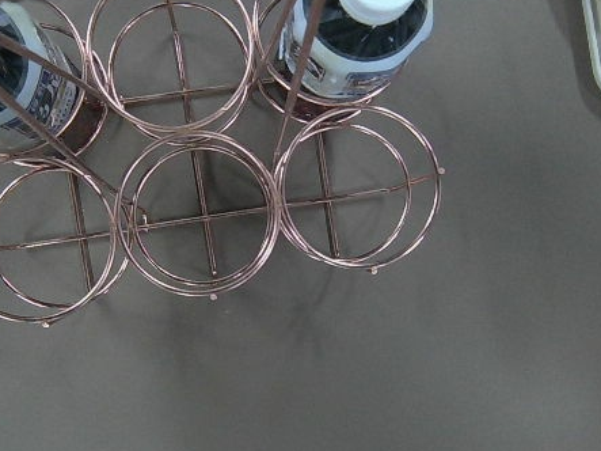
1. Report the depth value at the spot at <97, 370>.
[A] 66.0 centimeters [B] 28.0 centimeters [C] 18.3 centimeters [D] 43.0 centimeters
D
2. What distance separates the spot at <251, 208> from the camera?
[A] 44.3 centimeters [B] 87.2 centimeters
A
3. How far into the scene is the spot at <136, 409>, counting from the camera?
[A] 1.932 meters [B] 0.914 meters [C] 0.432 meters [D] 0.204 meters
C
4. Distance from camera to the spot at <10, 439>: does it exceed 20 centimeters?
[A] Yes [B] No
A
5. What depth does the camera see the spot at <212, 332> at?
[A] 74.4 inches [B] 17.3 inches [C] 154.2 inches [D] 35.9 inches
B
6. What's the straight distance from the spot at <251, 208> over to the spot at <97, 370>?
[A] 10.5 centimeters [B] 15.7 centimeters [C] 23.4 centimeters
B
